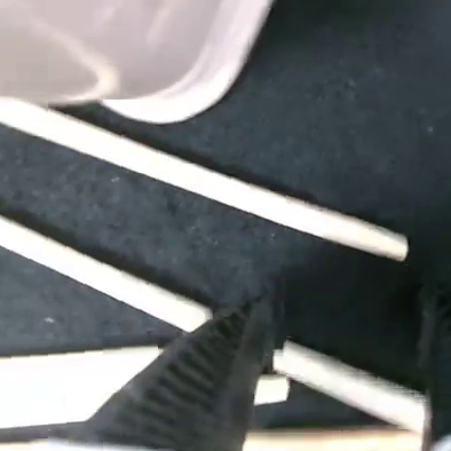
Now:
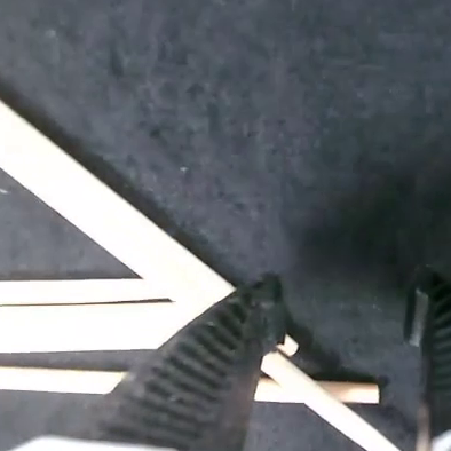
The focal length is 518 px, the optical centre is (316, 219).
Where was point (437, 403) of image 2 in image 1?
on the gripper
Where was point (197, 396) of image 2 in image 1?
on the gripper
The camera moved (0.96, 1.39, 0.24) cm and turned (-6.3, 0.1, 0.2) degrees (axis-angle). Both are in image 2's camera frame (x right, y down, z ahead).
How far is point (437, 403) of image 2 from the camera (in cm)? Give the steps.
Same point in image 1: it moves with the camera, so can't triangulate
Estimated depth: about 8.9 cm
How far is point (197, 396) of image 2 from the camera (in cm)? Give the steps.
Same point in image 1: it moves with the camera, so can't triangulate
Estimated depth: about 9.2 cm
